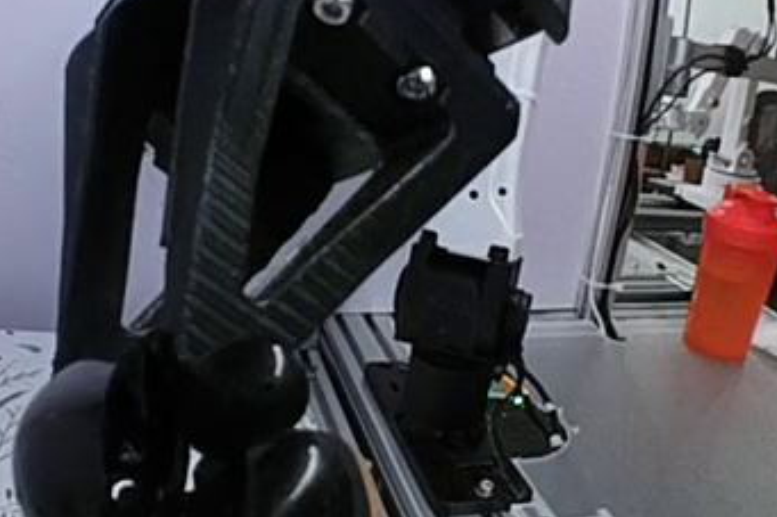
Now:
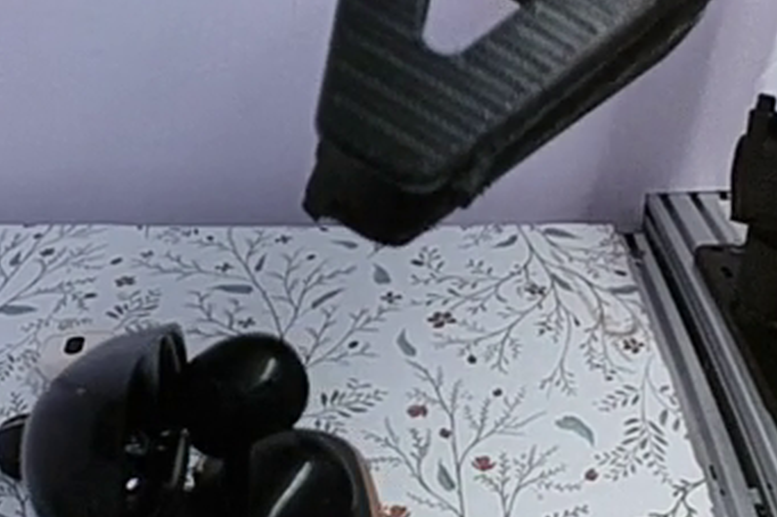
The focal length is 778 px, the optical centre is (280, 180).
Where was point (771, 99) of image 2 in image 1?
[433, 234]
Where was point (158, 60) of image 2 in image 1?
out of view
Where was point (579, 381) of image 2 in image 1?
hidden
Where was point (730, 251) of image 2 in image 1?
[398, 368]
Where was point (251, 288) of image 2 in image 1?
out of view
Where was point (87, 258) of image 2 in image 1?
out of view
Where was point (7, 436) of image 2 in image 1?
out of view
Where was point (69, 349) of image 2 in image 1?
out of view
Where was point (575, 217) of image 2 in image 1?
hidden
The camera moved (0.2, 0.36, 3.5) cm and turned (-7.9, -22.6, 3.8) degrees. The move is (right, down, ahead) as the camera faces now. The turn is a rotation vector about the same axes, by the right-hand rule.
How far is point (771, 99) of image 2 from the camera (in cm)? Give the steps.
In image 1: (433, 234)
Lens distortion: too large to triangulate
Estimated depth ≈ 37.8 cm
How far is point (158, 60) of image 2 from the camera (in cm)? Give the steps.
In image 1: out of view, so can't triangulate
Estimated depth ≈ 69.5 cm
